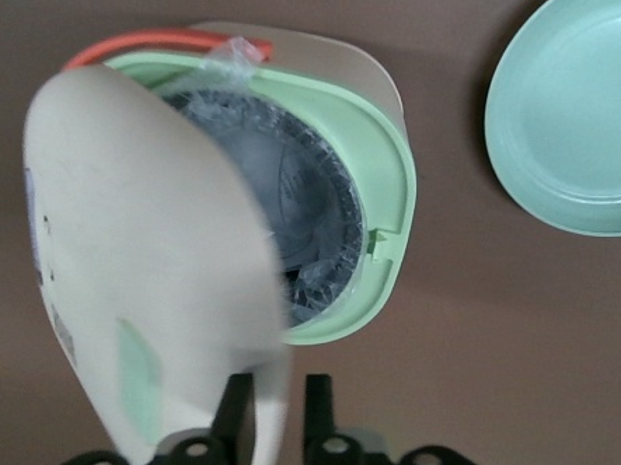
Along the tool axis, the dark inner pot at (290,210) sits beyond the tool tip by 11cm.
